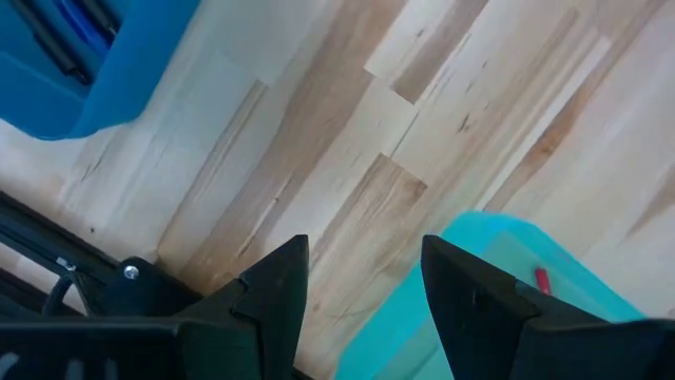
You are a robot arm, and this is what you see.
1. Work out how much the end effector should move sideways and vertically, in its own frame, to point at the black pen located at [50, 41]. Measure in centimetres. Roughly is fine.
Left by 20 cm; up by 7 cm
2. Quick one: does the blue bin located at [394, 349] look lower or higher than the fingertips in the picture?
Lower
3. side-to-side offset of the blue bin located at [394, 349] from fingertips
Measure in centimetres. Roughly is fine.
Right by 3 cm
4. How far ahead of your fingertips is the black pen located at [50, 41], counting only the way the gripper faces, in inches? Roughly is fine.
6 in
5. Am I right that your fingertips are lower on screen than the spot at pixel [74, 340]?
No
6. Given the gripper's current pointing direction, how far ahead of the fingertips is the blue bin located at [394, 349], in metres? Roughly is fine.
0.12 m
